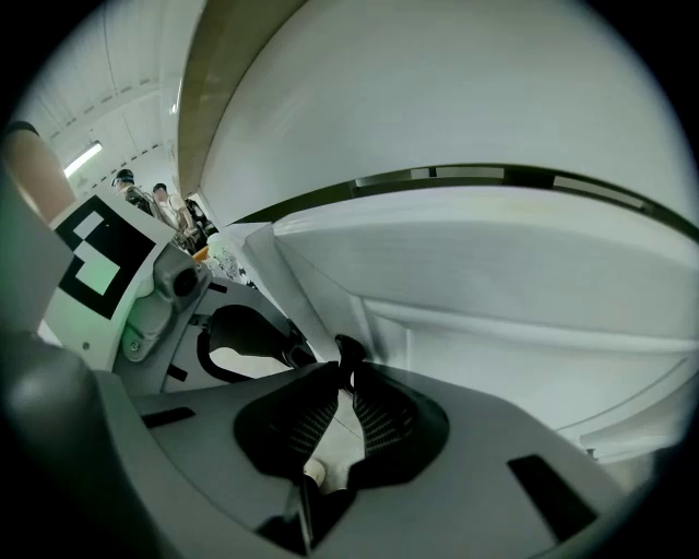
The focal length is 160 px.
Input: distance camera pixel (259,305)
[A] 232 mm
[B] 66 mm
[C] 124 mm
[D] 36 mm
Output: C
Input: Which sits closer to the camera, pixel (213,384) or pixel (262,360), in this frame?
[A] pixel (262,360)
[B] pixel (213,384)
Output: B
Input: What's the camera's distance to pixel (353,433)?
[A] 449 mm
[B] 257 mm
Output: A
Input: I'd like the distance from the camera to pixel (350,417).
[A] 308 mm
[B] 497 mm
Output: B
